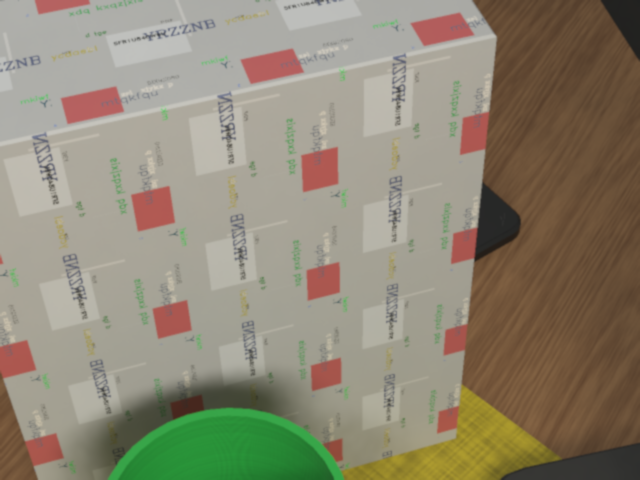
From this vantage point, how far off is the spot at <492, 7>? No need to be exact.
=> 0.72 m
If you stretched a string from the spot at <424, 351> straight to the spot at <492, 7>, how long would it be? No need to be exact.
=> 0.31 m
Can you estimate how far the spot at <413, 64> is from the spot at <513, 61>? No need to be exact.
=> 0.34 m
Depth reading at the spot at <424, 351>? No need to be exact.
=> 0.47 m
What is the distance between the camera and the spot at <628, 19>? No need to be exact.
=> 0.46 m
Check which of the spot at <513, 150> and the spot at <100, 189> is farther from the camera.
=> the spot at <513, 150>
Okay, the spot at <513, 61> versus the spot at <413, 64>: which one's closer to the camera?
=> the spot at <413, 64>
